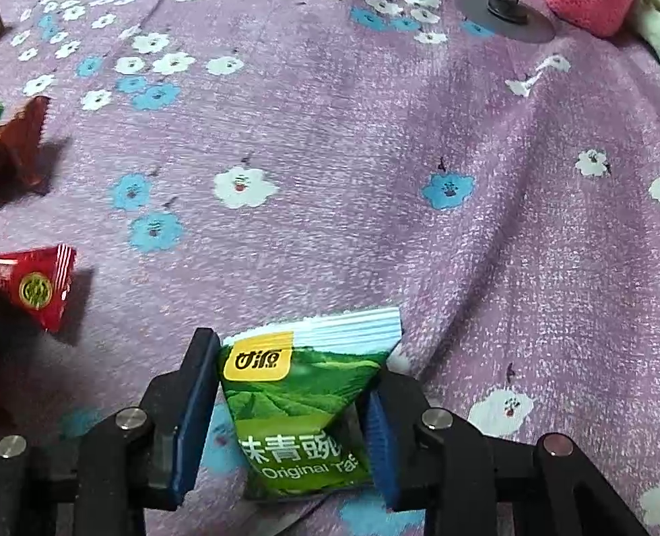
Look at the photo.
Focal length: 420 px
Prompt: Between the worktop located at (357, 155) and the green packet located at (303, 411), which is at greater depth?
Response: the worktop

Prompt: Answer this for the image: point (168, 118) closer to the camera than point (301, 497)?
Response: no

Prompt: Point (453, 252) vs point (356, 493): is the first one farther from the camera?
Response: yes

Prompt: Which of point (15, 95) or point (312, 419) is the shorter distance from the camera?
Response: point (312, 419)

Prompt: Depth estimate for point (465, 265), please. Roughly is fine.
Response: 0.15 meters

